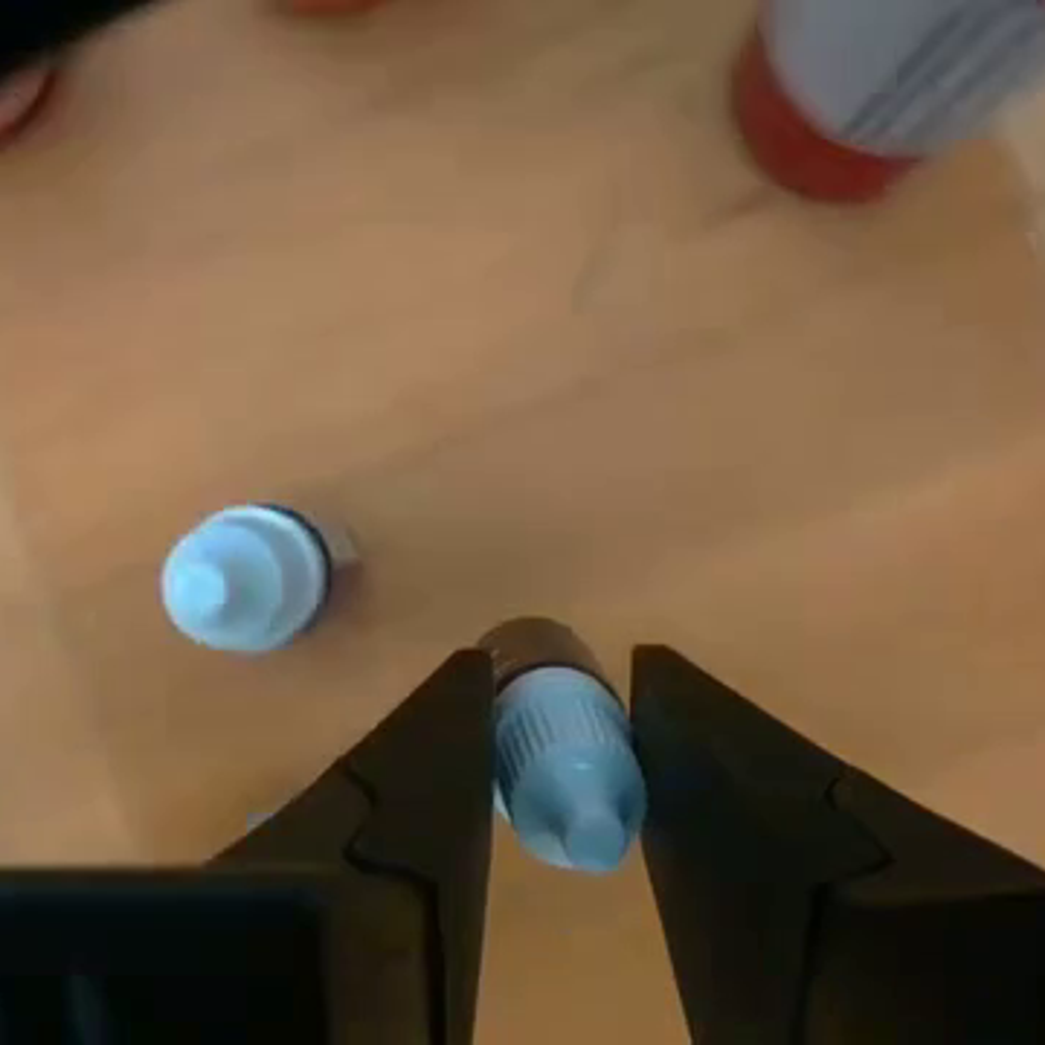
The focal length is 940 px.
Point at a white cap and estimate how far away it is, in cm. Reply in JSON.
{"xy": [251, 564], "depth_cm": 10.3}
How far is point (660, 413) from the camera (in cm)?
14.4
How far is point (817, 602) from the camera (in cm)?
14.4
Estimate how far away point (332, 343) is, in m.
0.145
